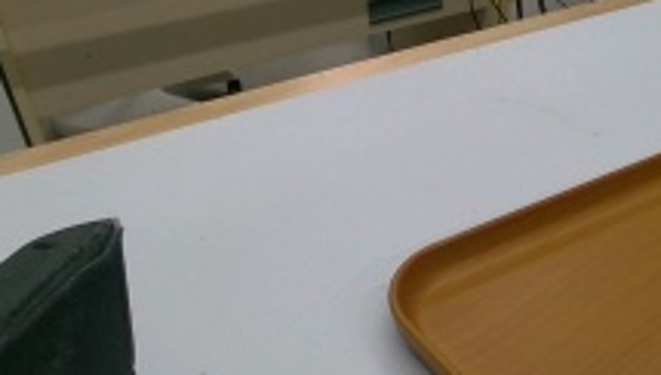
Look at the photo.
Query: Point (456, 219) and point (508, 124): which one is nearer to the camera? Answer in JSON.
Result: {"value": "point (456, 219)"}
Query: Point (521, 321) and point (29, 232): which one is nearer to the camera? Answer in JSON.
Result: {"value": "point (521, 321)"}
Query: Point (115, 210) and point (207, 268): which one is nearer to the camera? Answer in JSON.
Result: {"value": "point (207, 268)"}
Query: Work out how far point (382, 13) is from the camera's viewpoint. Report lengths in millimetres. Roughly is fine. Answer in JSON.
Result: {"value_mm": 1570}
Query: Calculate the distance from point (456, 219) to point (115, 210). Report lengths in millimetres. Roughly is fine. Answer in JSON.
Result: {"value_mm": 169}
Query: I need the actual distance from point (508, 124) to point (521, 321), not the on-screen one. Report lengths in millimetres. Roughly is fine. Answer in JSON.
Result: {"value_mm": 172}
